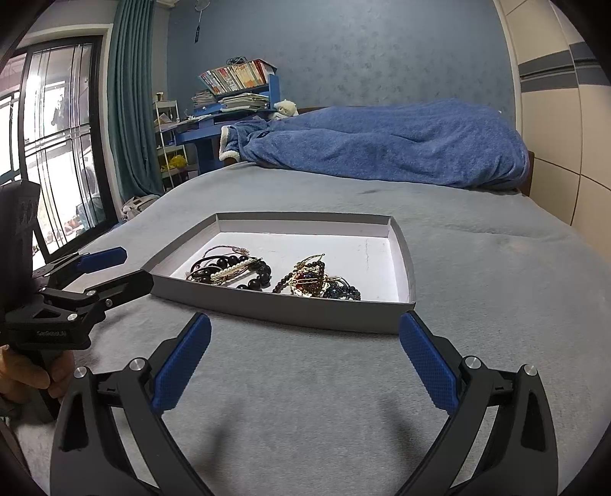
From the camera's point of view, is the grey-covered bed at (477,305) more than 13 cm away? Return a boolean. true
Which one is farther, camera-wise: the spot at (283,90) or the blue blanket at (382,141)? spot at (283,90)
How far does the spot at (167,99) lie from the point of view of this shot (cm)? 177.2
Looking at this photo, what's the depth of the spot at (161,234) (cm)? 42.2
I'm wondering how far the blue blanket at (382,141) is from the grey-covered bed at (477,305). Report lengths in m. 0.813
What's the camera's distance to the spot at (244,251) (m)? 0.324
